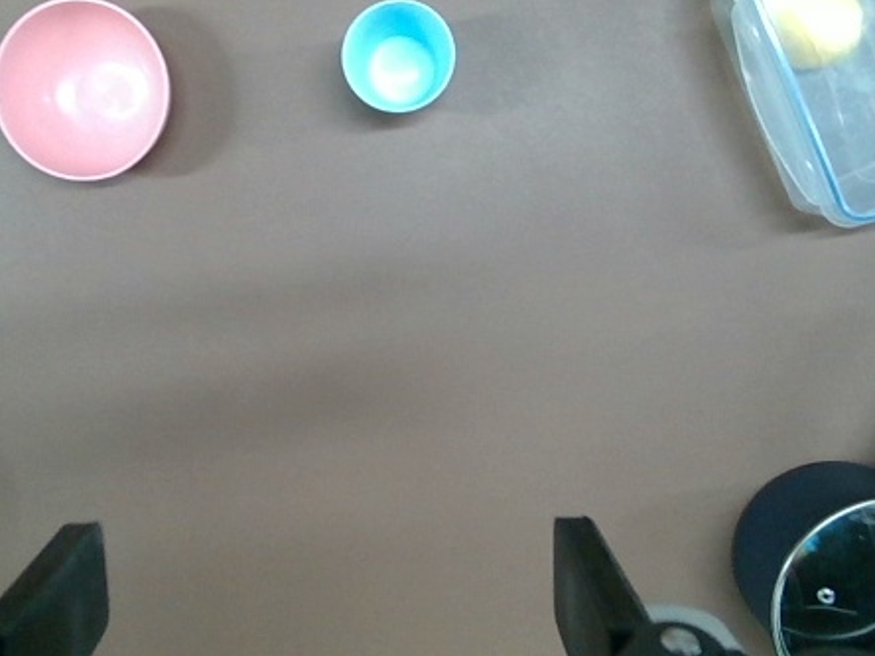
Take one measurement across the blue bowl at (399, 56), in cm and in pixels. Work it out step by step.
True size ≈ 8.2 cm
Edges: (341, 56), (454, 56)
Size in the image = 454 - 341 = 113 px
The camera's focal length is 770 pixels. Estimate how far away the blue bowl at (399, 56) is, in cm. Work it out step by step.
Distance = focal length · true size / size in the image = 770 · 8.2 / 113 = 55.9 cm
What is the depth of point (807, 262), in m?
0.598
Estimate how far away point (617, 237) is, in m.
0.604
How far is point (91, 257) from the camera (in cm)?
63.1
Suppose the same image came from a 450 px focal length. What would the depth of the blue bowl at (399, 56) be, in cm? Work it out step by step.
Distance = focal length · true size / size in the image = 450 · 8.2 / 113 = 32.7 cm
